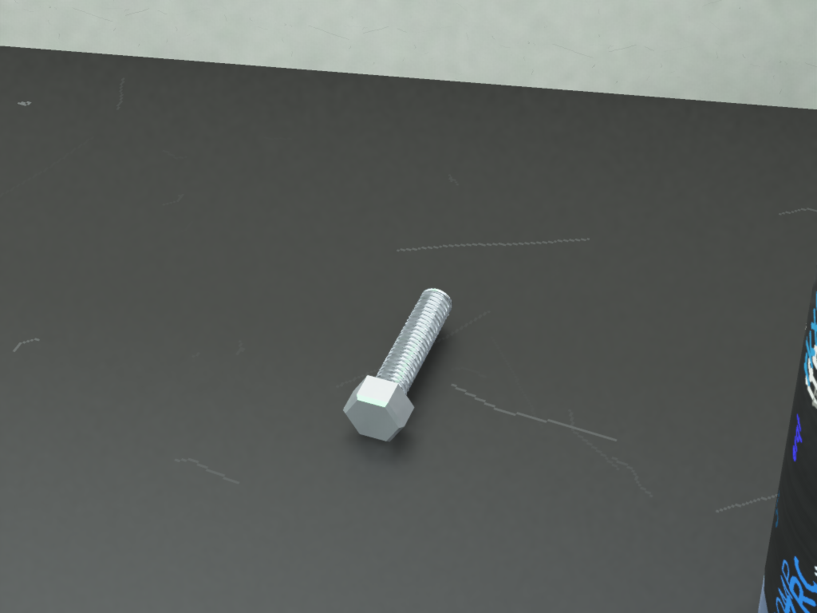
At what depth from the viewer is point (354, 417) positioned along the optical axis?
417mm

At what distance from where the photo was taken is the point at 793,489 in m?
0.34

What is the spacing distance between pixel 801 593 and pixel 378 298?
0.469 feet

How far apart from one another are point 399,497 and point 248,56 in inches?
6.30

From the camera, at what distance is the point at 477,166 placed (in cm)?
48.6

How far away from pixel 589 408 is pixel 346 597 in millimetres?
74

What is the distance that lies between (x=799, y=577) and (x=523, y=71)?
0.660 ft

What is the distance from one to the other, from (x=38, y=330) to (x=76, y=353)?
13mm

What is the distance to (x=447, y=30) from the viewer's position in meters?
0.50

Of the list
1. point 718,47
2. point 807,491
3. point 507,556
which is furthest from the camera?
point 718,47

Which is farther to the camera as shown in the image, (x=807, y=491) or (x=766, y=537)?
(x=766, y=537)

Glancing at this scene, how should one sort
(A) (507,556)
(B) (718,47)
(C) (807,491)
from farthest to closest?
(B) (718,47) > (A) (507,556) > (C) (807,491)

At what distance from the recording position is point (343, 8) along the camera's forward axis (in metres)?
0.50

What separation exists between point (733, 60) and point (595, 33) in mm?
36

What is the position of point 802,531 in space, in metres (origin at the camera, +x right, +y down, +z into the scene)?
(0.069, 0.040, 0.337)

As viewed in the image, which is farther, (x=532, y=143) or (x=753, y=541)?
(x=532, y=143)

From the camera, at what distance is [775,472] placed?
16.15 inches

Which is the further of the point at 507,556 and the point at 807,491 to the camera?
the point at 507,556

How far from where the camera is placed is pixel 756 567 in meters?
0.39

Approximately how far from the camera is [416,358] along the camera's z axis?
0.43 meters

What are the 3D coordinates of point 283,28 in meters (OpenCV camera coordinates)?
(-0.033, -0.074, 0.509)

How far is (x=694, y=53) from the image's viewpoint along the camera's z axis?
1.621ft

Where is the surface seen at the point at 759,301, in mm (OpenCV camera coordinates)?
(82, -1, 448)
